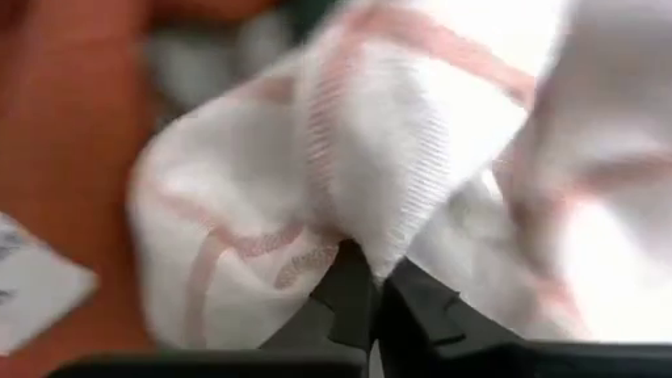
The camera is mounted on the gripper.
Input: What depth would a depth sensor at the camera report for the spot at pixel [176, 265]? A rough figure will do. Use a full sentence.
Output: In camera coordinates, the spot at pixel [176, 265] has a depth of 4 in.
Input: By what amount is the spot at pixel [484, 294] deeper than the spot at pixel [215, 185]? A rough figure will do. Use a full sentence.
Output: The offset in depth of the spot at pixel [484, 294] relative to the spot at pixel [215, 185] is 1 in.
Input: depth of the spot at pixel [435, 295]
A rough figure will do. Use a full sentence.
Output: The spot at pixel [435, 295] appears at a camera distance of 3 in.
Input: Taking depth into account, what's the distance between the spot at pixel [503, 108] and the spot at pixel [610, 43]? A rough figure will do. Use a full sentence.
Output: The actual distance between the spot at pixel [503, 108] and the spot at pixel [610, 43] is close to 3 in.
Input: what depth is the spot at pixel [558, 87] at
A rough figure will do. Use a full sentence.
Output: The range from the camera to the spot at pixel [558, 87] is 6 in.
